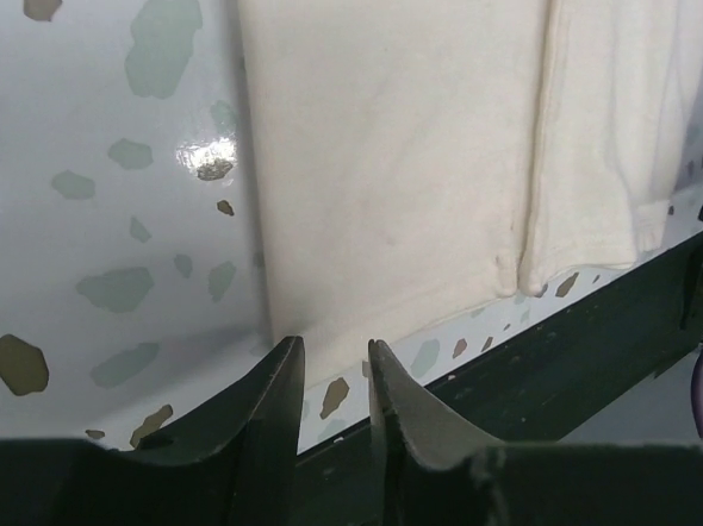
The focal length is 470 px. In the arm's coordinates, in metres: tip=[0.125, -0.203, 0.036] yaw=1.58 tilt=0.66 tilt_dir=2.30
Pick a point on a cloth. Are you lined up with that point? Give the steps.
Cloth: at (446, 126)
Where the gripper would land if lowered straight down: (303, 314)
Offset right in the picture ≈ 0.064 m
Offset up in the picture ≈ 0.060 m
Picture right, in the arm's axes = (cos(yaw), sin(yaw)) = (cos(1.58), sin(1.58)) = (-0.009, 1.000)
Picture up, in the arm's axes = (-sin(yaw), cos(yaw)) = (-1.000, -0.009)
Move = offset right × picture right + offset up × picture up = 0.064 × (-0.009, 1.000) + 0.060 × (-1.000, -0.009) = (-0.061, 0.063) m
Goal = tip + move = (0.125, -0.203) + (-0.061, 0.063) = (0.064, -0.140) m
Length of the move = √((-0.061)² + 0.063²) = 0.088 m
Lined up (within 0.02 m)? 0.088 ≥ 0.02, so no
